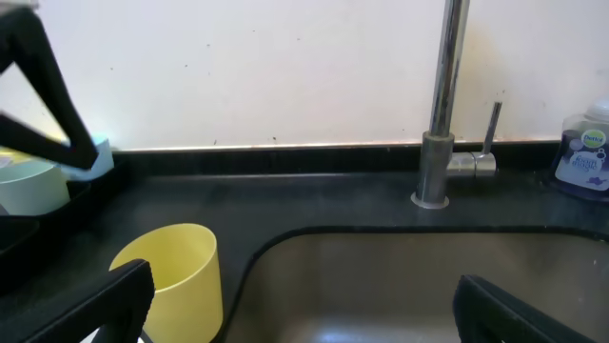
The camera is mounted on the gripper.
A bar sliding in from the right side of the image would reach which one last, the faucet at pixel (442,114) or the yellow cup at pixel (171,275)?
The yellow cup.
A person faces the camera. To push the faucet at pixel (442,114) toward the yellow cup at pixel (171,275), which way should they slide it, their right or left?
Right.
